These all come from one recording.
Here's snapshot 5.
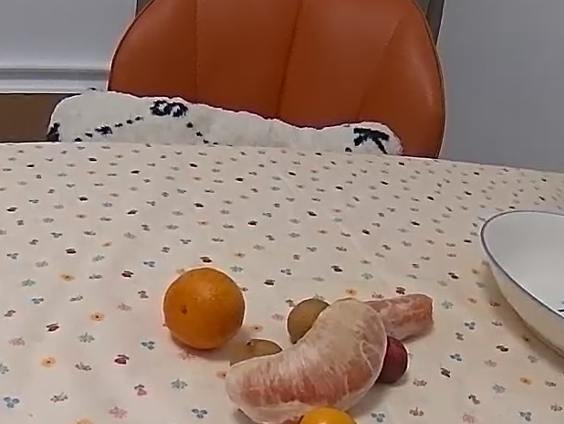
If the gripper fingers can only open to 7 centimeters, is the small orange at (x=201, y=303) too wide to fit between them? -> nope
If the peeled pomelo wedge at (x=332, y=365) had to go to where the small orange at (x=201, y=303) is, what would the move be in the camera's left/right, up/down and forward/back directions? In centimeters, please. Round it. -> left: 6 centimeters, up: 3 centimeters and forward: 3 centimeters
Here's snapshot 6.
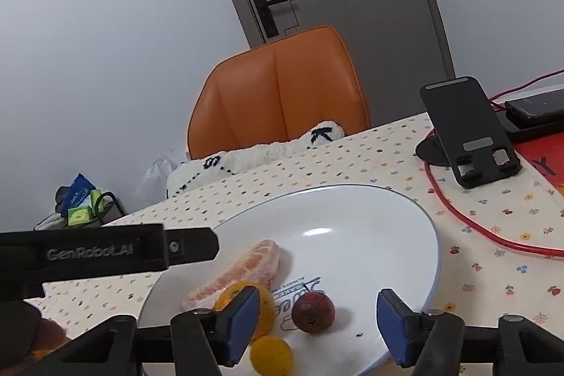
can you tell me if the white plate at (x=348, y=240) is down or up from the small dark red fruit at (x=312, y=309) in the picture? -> up
